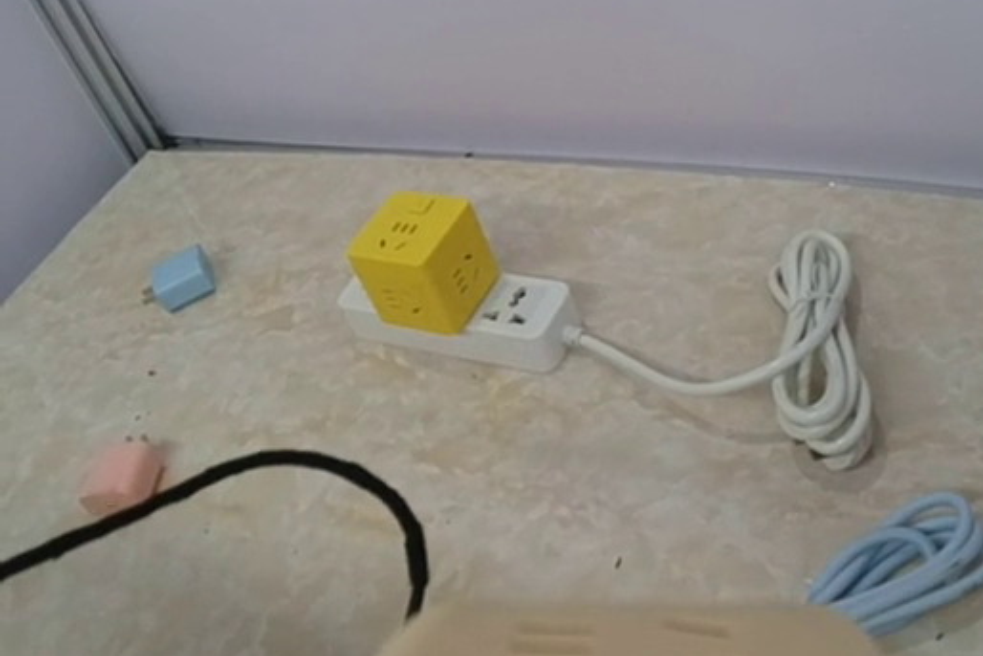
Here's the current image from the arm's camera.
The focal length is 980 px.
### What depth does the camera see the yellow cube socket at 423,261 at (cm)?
~53.4 centimetres

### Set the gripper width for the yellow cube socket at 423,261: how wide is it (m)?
~0.076 metres

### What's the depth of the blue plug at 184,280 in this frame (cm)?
~70.4 centimetres

